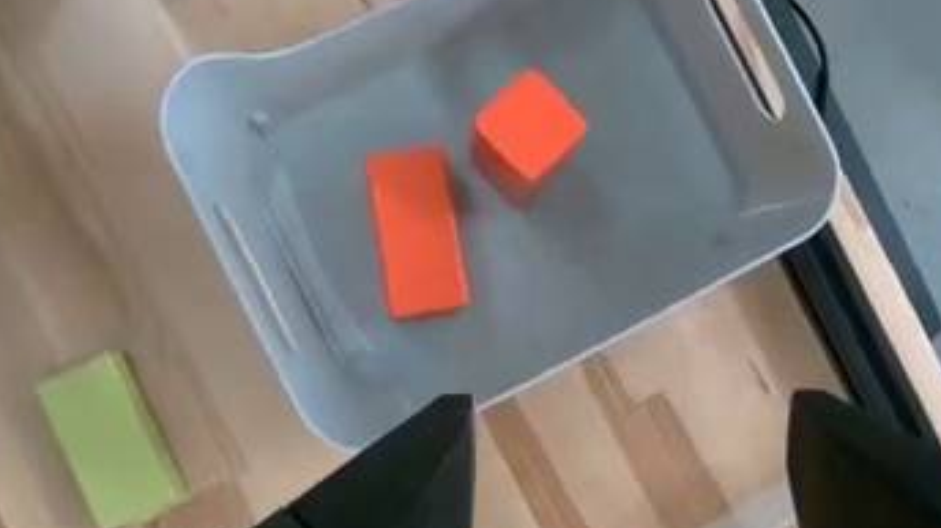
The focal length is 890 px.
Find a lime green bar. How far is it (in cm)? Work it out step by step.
Position in the image: (94, 406)
Opposite edges: (77, 368), (146, 517)
Span in the image = √((146 − 77)² + (517 − 368)²) = 164 px
Actual span ≈ 6.2 cm
Depth = focal length × actual span ÷ span in the image = 890 × 6.2 ÷ 164 = 33.6 cm
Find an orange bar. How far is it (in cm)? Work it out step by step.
Position in the image: (406, 173)
Opposite edges: (405, 152), (431, 314)
Span in the image = √((431 − 405)² + (314 − 152)²) = 164 px
Actual span ≈ 6.3 cm
Depth = focal length × actual span ÷ span in the image = 890 × 6.3 ÷ 164 = 34.2 cm
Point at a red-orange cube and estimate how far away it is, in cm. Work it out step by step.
Position in the image: (532, 127)
Opposite edges: (491, 102), (556, 168)
Span in the image = √((556 − 491)² + (168 − 102)²) = 93 px
Actual span ≈ 3.2 cm
Depth = focal length × actual span ÷ span in the image = 890 × 3.2 ÷ 93 = 30.6 cm
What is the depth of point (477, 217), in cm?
37.1
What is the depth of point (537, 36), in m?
0.38
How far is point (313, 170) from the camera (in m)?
0.37
